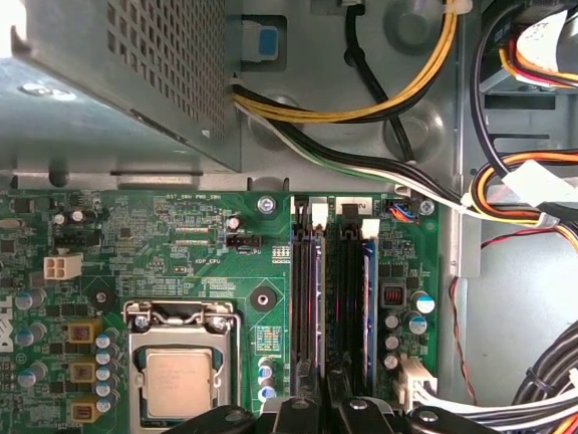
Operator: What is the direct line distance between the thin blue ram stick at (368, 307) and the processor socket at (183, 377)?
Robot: 8.9 centimetres
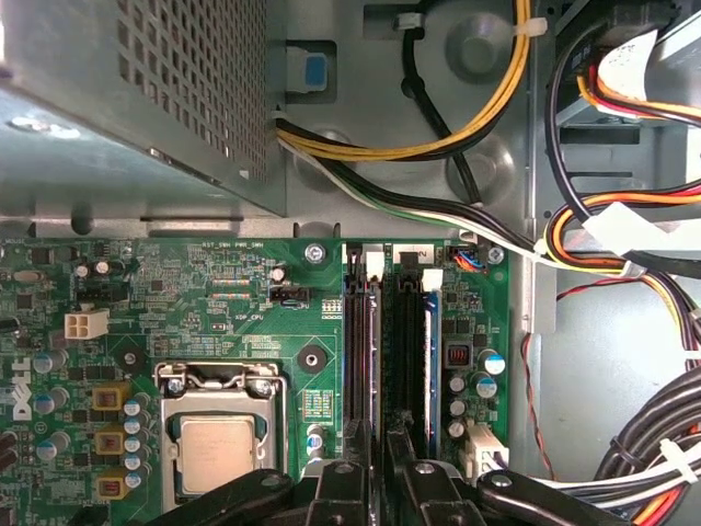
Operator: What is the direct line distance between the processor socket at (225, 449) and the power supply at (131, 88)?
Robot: 15.3 centimetres
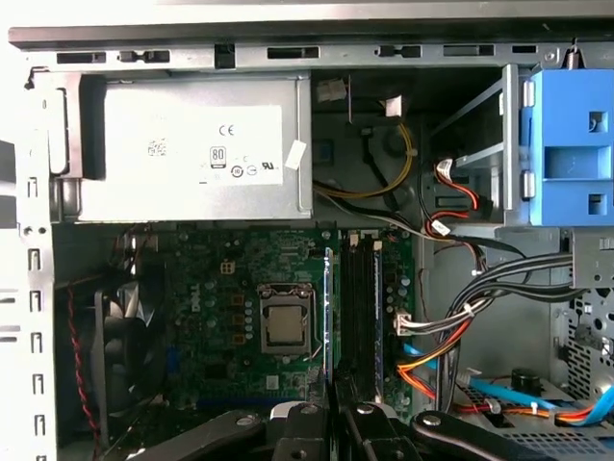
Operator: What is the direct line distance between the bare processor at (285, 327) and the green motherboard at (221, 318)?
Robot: 6.0 centimetres
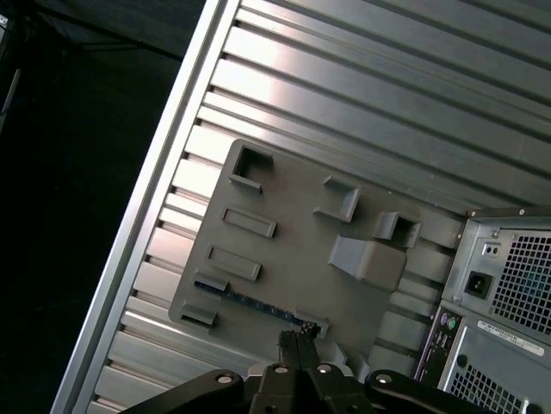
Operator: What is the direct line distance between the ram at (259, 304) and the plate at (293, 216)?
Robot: 9.7 centimetres
